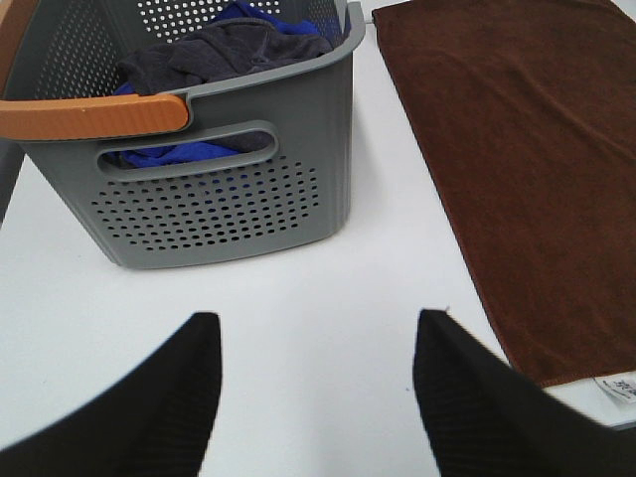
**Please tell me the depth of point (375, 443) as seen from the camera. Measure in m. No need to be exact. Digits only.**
0.34

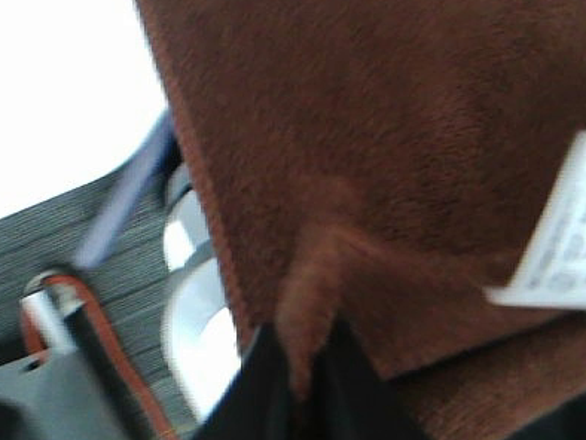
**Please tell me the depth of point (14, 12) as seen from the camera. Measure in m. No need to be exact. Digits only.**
0.26

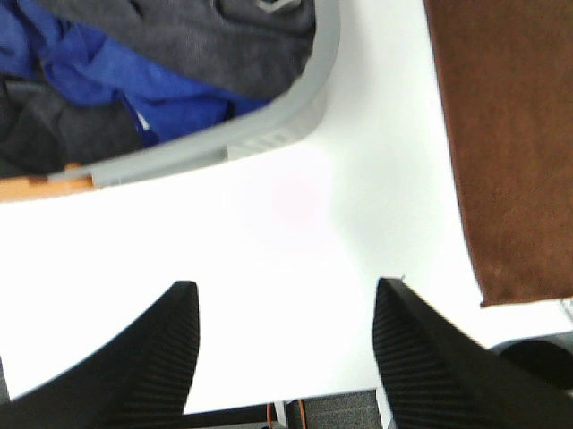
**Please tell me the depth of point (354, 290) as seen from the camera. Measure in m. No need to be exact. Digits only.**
0.37

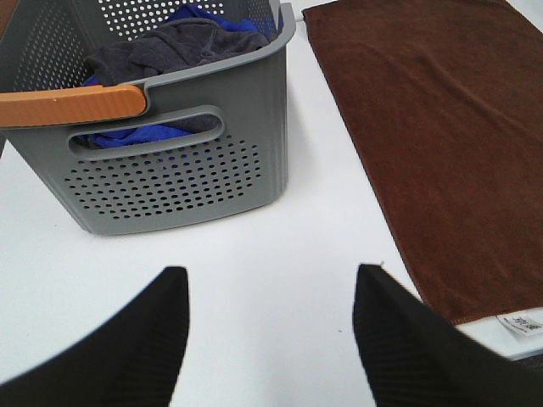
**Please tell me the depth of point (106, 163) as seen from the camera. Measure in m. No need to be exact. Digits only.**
0.35

